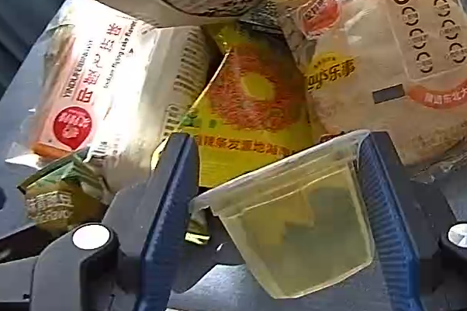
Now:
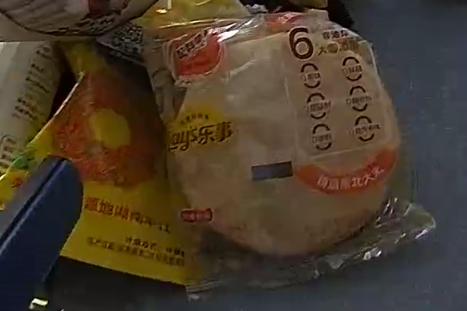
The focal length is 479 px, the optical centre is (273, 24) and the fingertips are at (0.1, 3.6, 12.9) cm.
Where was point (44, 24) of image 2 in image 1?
[198, 6]
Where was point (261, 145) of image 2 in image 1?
[377, 75]
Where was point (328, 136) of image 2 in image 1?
[429, 61]
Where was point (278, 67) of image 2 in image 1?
[384, 13]
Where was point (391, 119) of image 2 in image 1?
out of view
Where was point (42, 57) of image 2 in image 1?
[192, 42]
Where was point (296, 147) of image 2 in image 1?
[405, 73]
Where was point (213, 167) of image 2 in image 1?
[343, 98]
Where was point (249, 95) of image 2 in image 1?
[364, 37]
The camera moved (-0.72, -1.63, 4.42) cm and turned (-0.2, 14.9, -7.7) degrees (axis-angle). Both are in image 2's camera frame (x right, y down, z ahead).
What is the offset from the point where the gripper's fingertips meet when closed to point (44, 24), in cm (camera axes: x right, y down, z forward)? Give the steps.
In image 1: (198, 6)
Lens distortion: large, but it has little effect on this depth
Corrected for the turn = (198, 6) rotated by (0.2, -14.9, 7.7) degrees = (66, -17)
Parallax in y = -17 - 24 = -41 px
Pixels from centre = -17 - 24 = -41 px
Depth = (focal length × move down - pixels from centre × move ahead) / parallax = (479 × (-1.63) - (-41) × 4.42) / (-41) = (-780.77 - (-181.22)) / (-41) = -599.55 / (-41) = 14.6 cm
Right of the camera ≈ -7.6 cm
Down from the camera ≈ 0.0 cm
From the fingertips = (right, down, depth) - fingertips = (-7.6, 0.0, 14.6) - (0.1, 3.6, 12.9) = (-7.7, -3.6, 1.7) cm
Between the fingers? no
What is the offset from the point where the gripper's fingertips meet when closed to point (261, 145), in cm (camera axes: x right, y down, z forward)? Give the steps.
In image 1: (377, 75)
Lens distortion: small
Corrected for the turn = (377, 75) rotated by (0.2, -14.9, 7.7) degrees = (244, 77)
Parallax in y = 77 - 145 = -68 px
Pixels from centre = 77 - 24 = 53 px
Depth = (focal length × move down - pixels from centre × move ahead) / parallax = (479 × (-1.63) - 53 × 4.42) / (-68) = (-780.77 - 234.26) / (-68) = -1015.03 / (-68) = 14.9 cm
Right of the camera = (x - centre x) × depth / focal length = (261 - 273) × 14.9 / 479 = -0.4 cm
Down from the camera = (y - centre y) × depth / focal length = (145 - 24) × 14.9 / 479 = 3.8 cm
From the fingertips = (right, down, depth) - fingertips = (-0.4, 3.8, 14.9) - (0.1, 3.6, 12.9) = (-0.5, 0.2, 2.0) cm
Between the fingers? no
